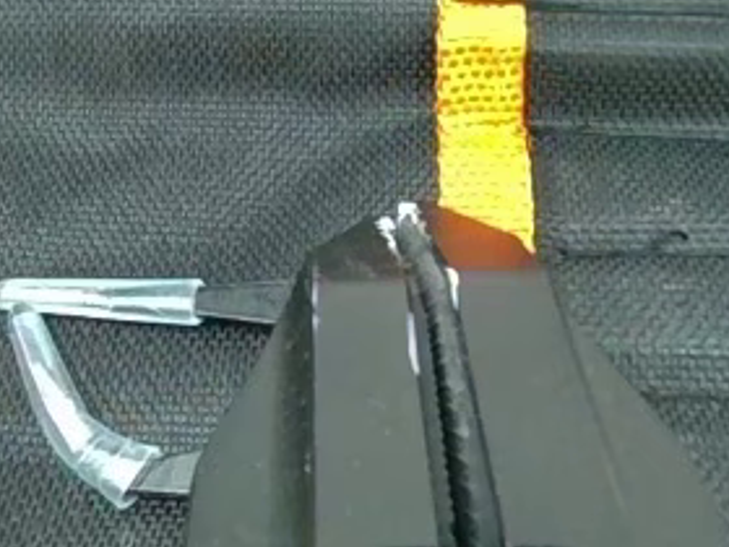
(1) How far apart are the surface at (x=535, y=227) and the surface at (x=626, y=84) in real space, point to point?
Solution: 2.0 centimeters
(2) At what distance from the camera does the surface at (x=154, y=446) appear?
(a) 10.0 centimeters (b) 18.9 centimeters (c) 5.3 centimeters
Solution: (a) 10.0 centimeters
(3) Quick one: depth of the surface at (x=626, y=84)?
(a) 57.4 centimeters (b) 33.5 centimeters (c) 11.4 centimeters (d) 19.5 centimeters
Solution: (c) 11.4 centimeters
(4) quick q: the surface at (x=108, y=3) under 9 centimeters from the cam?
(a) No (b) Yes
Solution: (a) No
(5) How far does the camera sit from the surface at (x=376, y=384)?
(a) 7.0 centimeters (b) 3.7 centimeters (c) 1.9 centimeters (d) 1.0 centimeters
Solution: (a) 7.0 centimeters
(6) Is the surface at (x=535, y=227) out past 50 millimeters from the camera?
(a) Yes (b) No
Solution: (a) Yes
